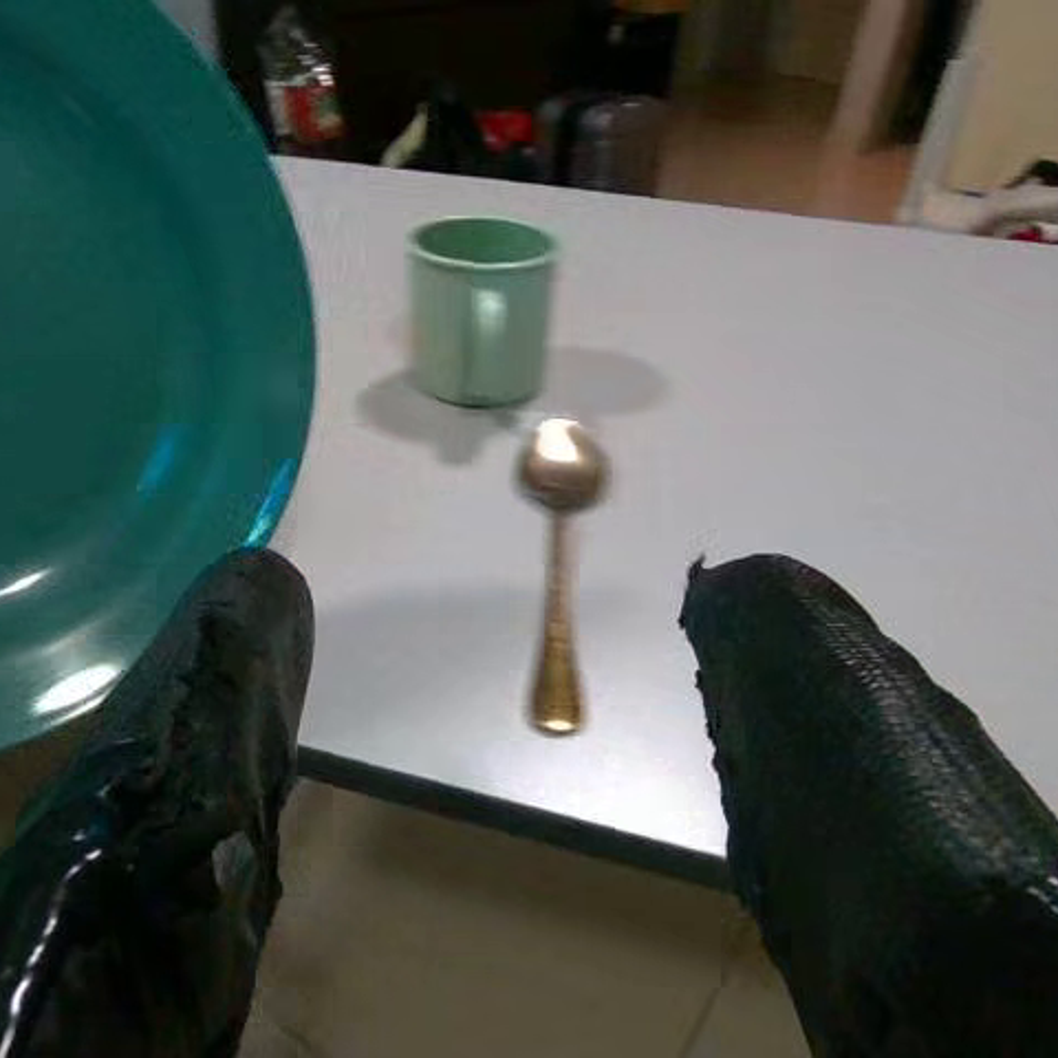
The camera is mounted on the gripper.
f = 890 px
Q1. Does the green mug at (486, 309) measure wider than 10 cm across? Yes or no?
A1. no

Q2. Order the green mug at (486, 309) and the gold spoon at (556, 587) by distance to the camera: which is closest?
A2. gold spoon

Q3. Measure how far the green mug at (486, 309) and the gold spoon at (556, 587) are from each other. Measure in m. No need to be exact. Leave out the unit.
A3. 0.16

